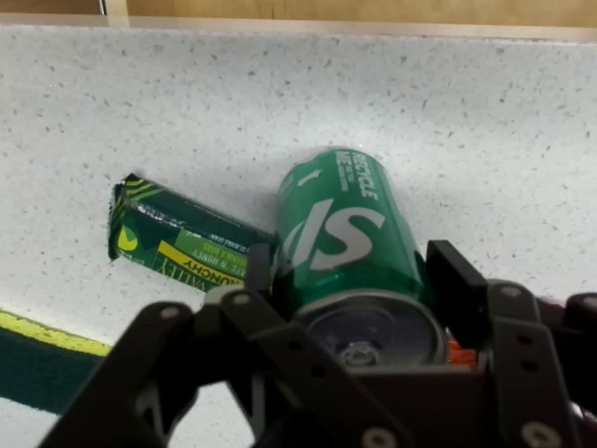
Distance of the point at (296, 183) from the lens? 20.2 centimetres
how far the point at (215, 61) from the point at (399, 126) 8.9 centimetres
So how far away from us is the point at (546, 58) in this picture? 19.7 centimetres
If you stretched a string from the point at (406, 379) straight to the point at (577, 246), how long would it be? 19.2 centimetres
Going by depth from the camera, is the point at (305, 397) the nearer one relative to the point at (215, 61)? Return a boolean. true
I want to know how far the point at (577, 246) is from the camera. 24.6 centimetres
